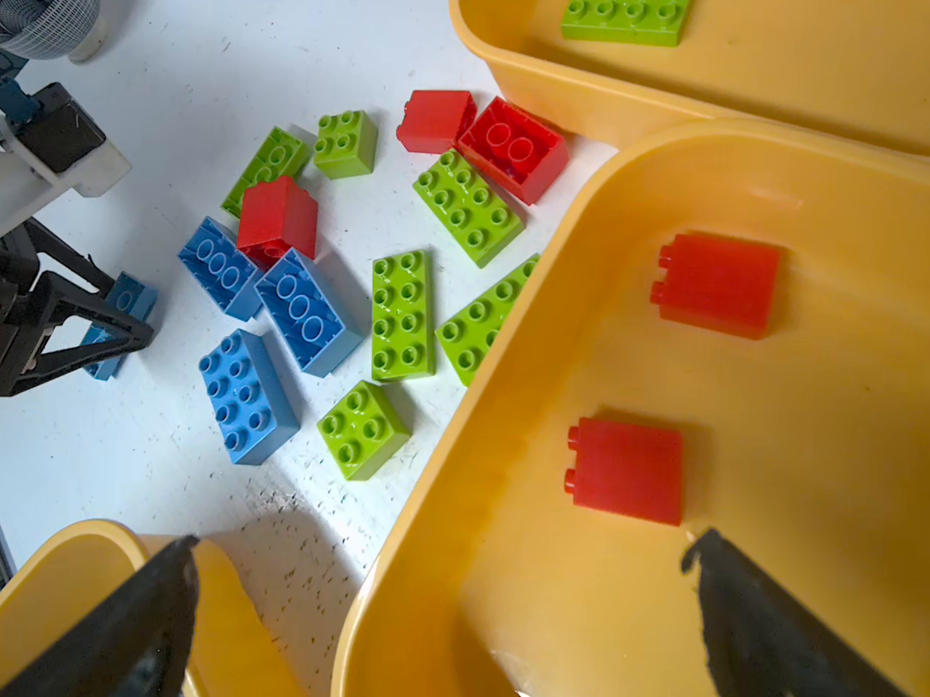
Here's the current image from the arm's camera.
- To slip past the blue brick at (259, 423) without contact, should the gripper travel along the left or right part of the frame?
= right
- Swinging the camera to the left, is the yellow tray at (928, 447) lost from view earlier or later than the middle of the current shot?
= earlier
